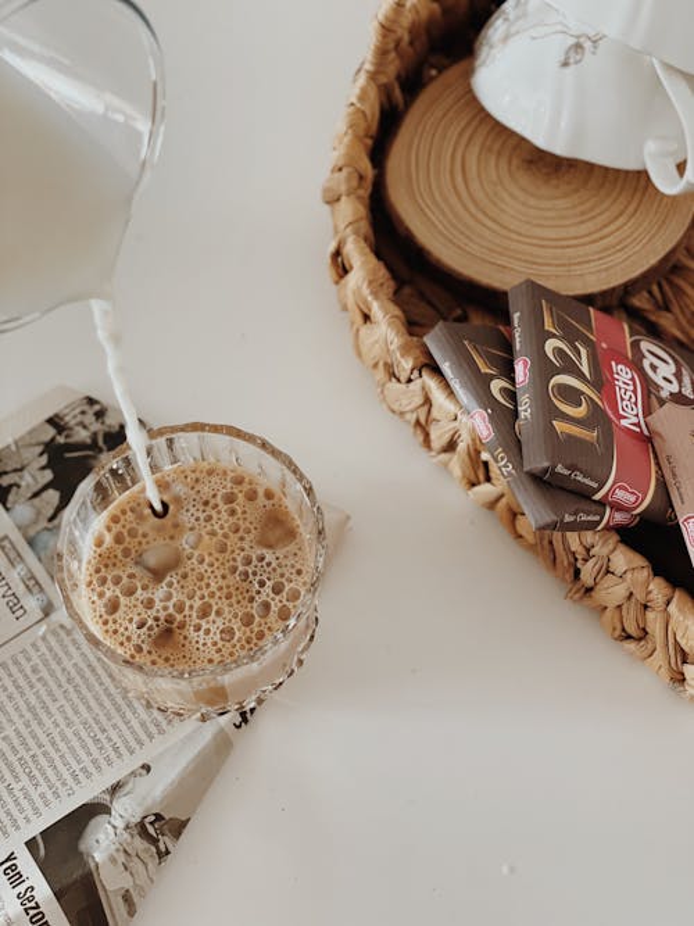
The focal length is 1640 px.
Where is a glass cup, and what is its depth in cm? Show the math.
Location: (247, 665)
Endpoints: (172, 429), (219, 712)
Apparent size = √((219 − 172)² + (712 − 429)²) = 287 px
True size ≈ 9.1 cm
Depth = focal length × true size / apparent size = 1640 × 9.1 / 287 = 52.0 cm
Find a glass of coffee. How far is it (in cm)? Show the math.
Location: (195, 568)
Endpoints: (195, 712), (197, 424)
Apparent size = √((197 − 195)² + (712 − 424)²) = 288 px
True size ≈ 9.2 cm
Depth = focal length × true size / apparent size = 1640 × 9.2 / 288 = 52.4 cm
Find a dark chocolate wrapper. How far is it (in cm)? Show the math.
Location: (497, 422)
Endpoints: (442, 322), (572, 528)
Apparent size = √((572 − 442)² + (528 − 322)²) = 244 px
True size ≈ 7.5 cm
Depth = focal length × true size / apparent size = 1640 × 7.5 / 244 = 50.4 cm
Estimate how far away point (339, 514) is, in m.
0.56
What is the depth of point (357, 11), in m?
0.67
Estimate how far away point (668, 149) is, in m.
0.57
